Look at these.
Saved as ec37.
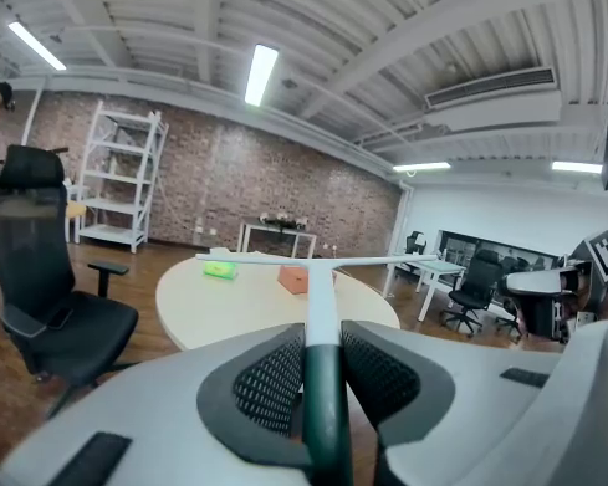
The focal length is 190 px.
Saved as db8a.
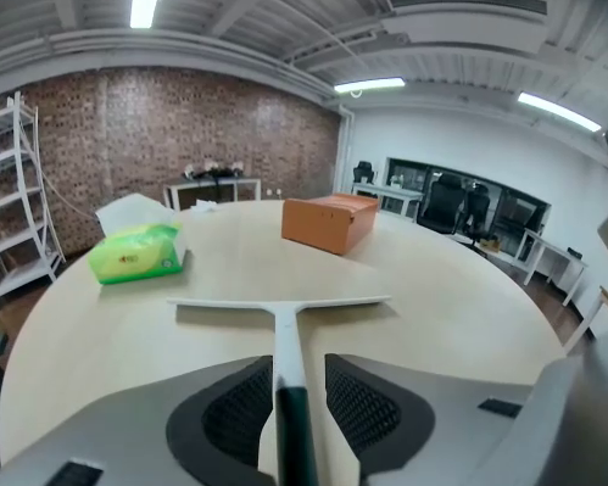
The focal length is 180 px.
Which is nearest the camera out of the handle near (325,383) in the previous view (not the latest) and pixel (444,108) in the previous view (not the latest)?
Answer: the handle near (325,383) in the previous view (not the latest)
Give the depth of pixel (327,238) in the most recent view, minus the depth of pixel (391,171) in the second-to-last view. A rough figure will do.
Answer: -4.1 metres
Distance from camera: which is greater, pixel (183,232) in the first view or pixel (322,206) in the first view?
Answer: pixel (322,206) in the first view
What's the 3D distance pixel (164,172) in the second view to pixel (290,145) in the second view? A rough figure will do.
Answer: 2.5 metres
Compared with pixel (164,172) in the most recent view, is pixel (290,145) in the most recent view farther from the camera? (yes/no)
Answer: yes
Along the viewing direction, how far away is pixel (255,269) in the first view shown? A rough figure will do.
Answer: 1.0 metres
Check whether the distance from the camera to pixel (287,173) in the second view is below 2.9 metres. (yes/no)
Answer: no
